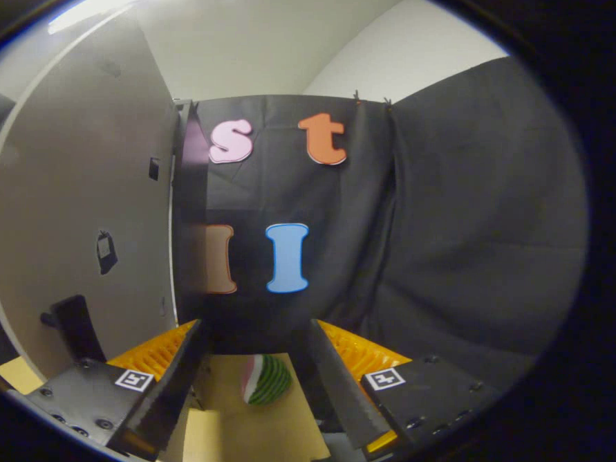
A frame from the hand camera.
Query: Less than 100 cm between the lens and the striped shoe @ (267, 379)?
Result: yes
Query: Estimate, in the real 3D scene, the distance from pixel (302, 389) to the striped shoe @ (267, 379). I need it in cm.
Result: 16.3 cm
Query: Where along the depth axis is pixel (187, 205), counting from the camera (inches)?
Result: 15.3 in
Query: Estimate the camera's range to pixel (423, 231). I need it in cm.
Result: 66.8 cm
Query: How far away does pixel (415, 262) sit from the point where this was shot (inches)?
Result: 26.8 in
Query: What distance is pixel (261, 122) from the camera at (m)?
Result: 0.743 m
